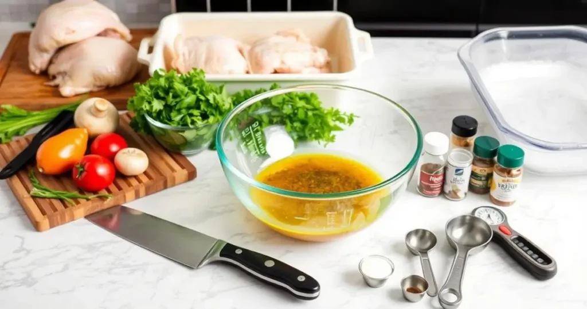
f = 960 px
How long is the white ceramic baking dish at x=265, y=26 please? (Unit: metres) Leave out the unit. 0.37
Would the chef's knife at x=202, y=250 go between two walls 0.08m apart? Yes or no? yes
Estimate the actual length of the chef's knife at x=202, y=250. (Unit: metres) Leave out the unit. 0.30
